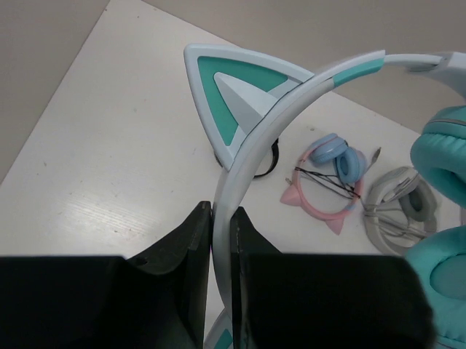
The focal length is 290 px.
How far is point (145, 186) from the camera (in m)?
0.579
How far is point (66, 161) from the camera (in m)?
0.546
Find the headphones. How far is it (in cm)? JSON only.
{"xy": [330, 148], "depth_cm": 65.7}
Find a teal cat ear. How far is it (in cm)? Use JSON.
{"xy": [237, 83], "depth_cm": 10.6}
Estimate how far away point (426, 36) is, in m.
0.579
